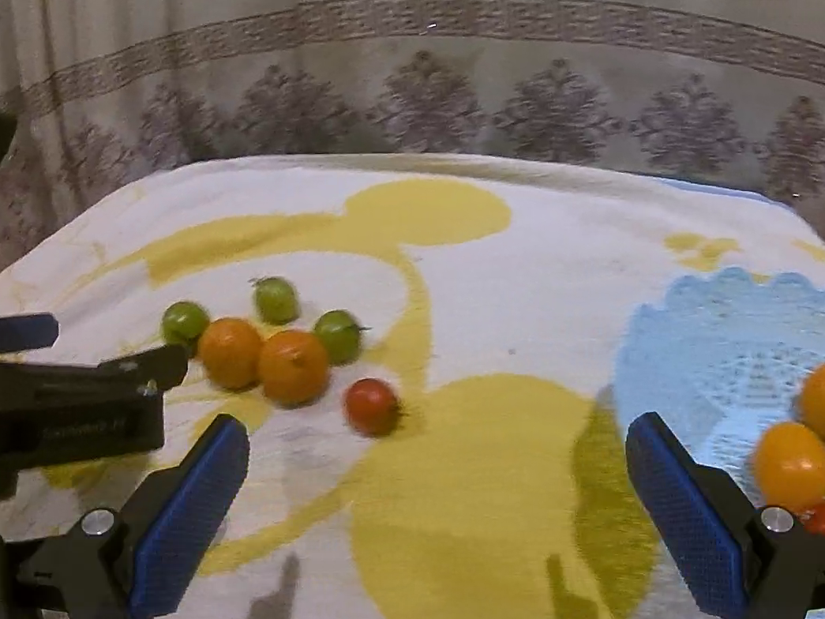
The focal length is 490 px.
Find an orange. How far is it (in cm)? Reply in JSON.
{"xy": [295, 361], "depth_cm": 23.7}
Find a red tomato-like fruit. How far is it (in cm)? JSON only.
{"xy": [369, 400], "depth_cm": 22.5}
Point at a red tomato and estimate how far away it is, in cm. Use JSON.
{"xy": [817, 518], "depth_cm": 13.2}
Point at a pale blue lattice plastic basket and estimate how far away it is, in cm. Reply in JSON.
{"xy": [721, 358], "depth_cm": 22.4}
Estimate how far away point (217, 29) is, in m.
0.514
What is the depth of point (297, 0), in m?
0.463
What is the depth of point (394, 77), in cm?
52.7
